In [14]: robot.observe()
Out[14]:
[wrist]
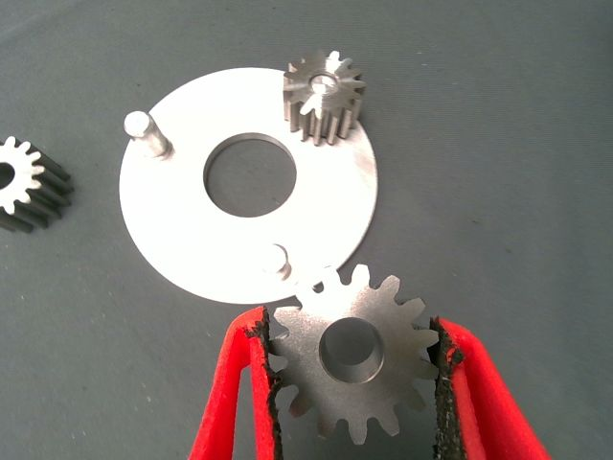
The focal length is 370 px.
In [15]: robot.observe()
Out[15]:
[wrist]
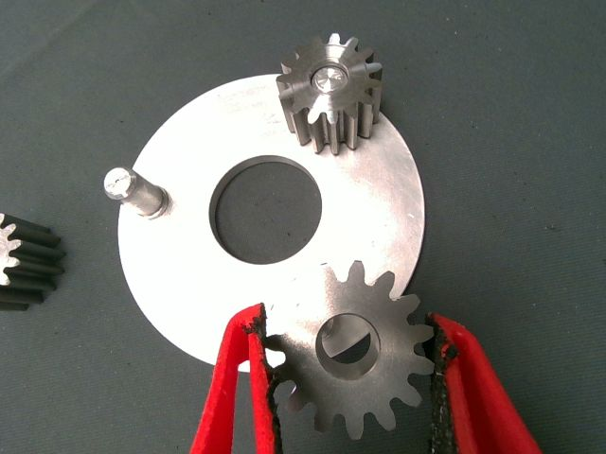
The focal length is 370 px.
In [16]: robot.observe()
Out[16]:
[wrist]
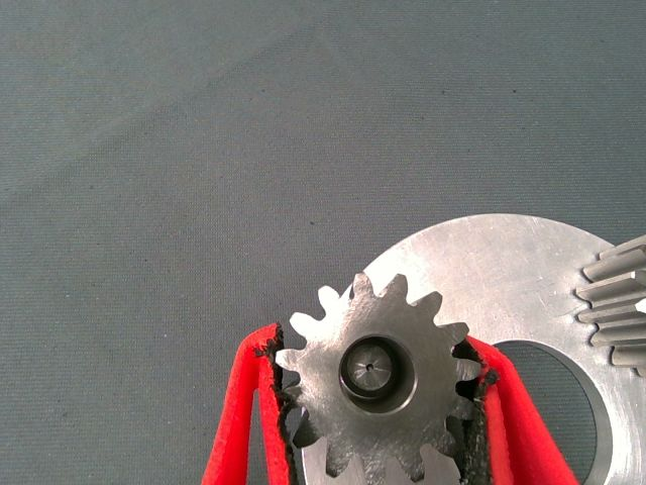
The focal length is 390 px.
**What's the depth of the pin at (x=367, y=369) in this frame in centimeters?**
8.1 cm

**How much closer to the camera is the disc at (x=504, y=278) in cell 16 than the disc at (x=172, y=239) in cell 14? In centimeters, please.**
6.2 cm

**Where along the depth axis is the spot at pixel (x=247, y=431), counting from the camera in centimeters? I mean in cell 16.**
7.1 cm

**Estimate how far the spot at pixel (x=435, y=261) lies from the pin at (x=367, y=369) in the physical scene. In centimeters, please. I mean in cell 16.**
5.6 cm

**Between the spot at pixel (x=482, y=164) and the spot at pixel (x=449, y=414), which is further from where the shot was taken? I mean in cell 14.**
the spot at pixel (x=482, y=164)

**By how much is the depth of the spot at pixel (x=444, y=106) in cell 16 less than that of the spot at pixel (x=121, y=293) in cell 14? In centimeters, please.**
3.2 cm

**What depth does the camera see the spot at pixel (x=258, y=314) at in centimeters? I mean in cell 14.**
8.6 cm

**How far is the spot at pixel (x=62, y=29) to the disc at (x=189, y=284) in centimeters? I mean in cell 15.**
16.5 cm

